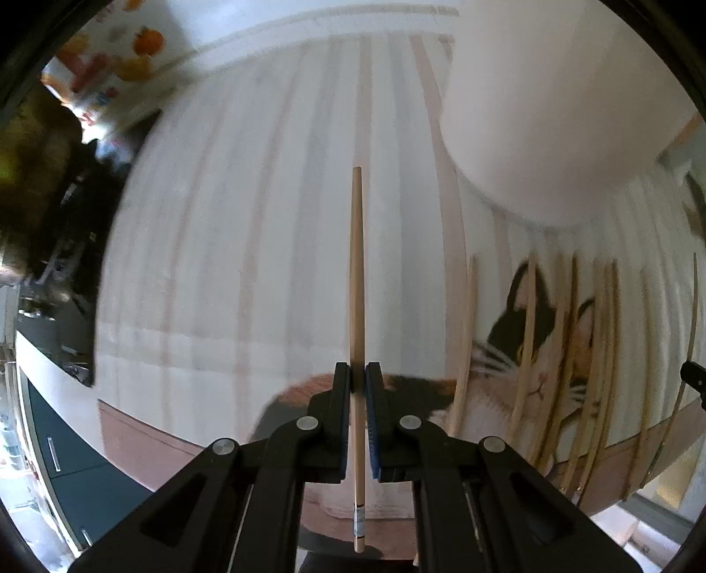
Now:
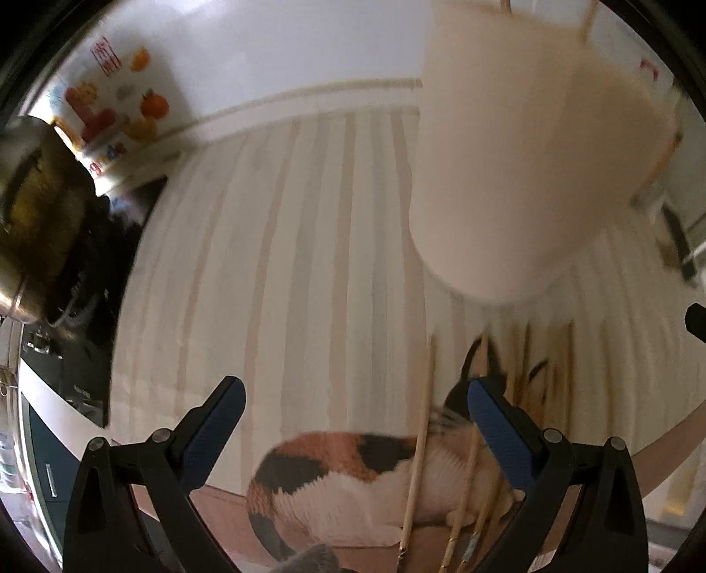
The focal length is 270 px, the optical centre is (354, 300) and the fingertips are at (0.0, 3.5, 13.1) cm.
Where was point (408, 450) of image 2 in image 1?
[445, 396]
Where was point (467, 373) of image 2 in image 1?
[513, 303]
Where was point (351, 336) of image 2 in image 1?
[374, 255]
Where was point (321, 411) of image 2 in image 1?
[337, 346]
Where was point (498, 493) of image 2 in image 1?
[541, 453]
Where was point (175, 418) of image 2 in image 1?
[161, 364]
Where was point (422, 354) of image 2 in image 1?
[462, 276]
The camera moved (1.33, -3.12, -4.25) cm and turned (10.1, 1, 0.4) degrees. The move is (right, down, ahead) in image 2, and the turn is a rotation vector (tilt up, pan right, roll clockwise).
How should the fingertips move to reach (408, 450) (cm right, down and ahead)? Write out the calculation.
Same point in image 1: (445, 396)
Lens distortion: large, but it mostly cancels out here
Corrected for the turn = (445, 396) rotated by (-10.1, -1, -0.4) degrees = (448, 452)
Disparity in x = 448 - 408 = 40 px
Pixels from centre = 448 - 354 = 94 px
Depth = (focal length × move right - pixels from centre × move ahead) / disparity = (270 × 1.33 - 94 × (-4.25)) / 40 = (359.1 - (-399.5)) / 40 = 758.6 / 40 = 19.0 cm
Right of the camera ≈ 4.4 cm
Down from the camera ≈ 12.1 cm
From the fingertips = (right, down, depth) - fingertips = (4.4, 12.1, 19.0) - (0.0, 3.5, 13.1) = (4.4, 8.6, 5.9) cm
Would the fingertips close on that exact spot? no
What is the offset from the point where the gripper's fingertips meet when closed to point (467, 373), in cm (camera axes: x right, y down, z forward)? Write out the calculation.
Same point in image 1: (513, 303)
Lens distortion: too large to triangulate
Depth by eye ≈ 20.4 cm
Right of the camera ≈ 9.4 cm
Down from the camera ≈ 6.1 cm
From the fingertips = (right, down, depth) - fingertips = (9.4, 6.1, 20.4) - (0.0, 3.5, 13.1) = (9.4, 2.6, 7.3) cm
Would the fingertips close on that exact spot? no
